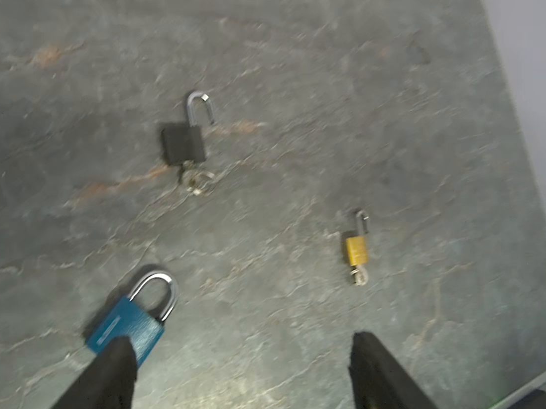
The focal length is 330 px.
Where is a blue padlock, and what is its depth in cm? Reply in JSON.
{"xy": [127, 320], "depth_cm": 21.5}
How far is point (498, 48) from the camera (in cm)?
59.3
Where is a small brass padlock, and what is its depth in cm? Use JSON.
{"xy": [355, 243], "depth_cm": 32.3}
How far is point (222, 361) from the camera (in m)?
0.251
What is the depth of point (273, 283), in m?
0.284
